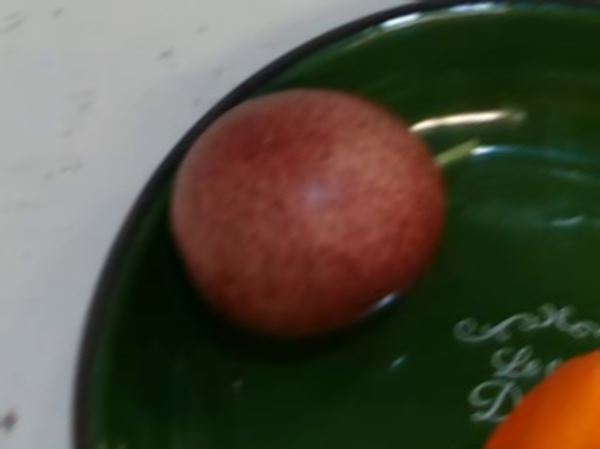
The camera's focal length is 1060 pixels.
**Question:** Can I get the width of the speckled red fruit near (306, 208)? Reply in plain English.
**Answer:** In reality, the speckled red fruit near (306, 208) is 0.07 metres wide.

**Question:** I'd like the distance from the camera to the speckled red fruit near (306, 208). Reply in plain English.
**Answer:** Relative to the camera, the speckled red fruit near (306, 208) sits at a depth of 0.24 metres.

